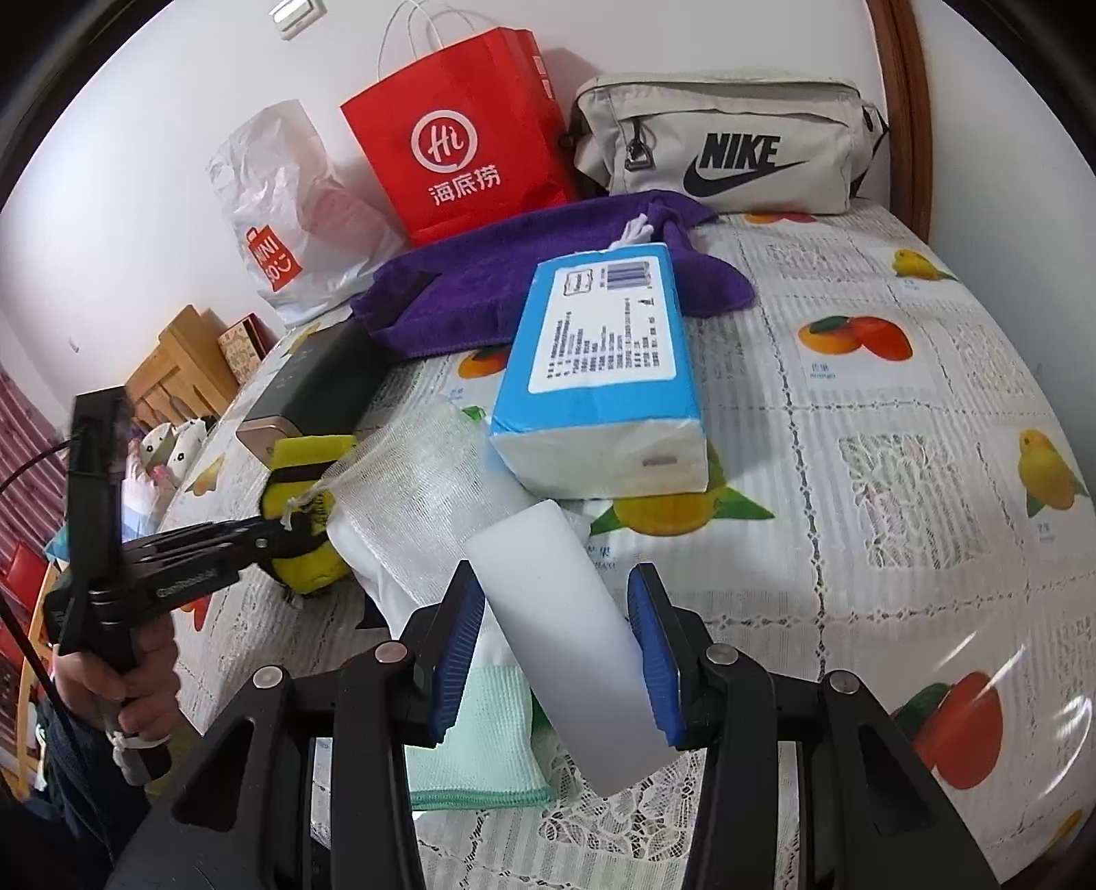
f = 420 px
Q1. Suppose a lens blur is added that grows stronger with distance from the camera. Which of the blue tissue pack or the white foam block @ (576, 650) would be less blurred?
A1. The white foam block.

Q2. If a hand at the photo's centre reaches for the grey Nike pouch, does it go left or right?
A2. Right.

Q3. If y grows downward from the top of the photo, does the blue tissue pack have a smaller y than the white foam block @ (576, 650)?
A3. Yes.

